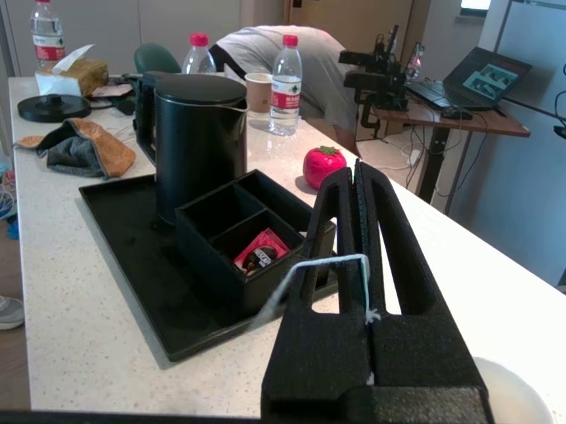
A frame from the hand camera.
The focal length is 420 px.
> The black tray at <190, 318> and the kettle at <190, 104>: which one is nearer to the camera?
Looks like the black tray.
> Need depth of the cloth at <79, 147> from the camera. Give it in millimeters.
Looks like 711 mm.
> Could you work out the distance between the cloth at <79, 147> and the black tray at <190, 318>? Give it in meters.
Close to 0.436 m.
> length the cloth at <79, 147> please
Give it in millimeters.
Best guess, 204 mm.
